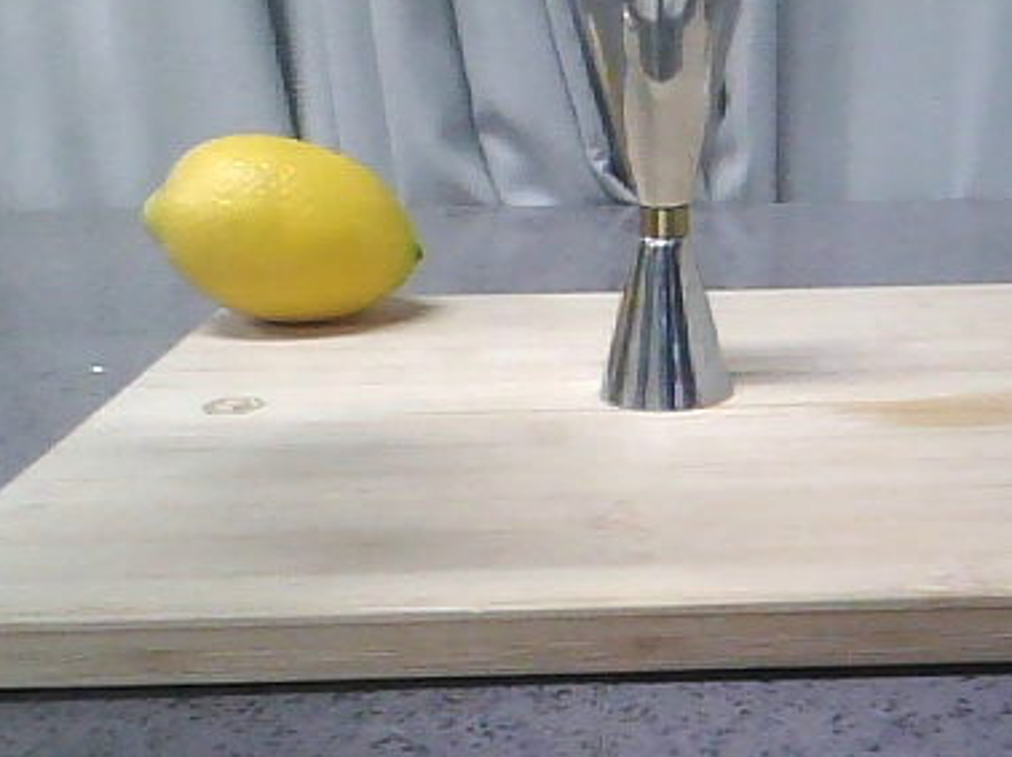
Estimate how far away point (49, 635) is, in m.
0.265
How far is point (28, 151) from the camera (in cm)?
81.9
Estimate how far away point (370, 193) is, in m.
0.454
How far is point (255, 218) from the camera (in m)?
0.435
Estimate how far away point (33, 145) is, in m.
0.815
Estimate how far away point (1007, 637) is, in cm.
27.0
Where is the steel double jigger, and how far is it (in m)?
(665, 41), 0.348 m
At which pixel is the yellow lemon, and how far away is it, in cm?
(277, 228), 43.7 cm
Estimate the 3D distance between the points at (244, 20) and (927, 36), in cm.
41.2
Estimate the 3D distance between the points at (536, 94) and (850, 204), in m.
0.211
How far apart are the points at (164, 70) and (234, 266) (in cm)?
42.4
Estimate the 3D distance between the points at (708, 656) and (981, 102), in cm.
63.5
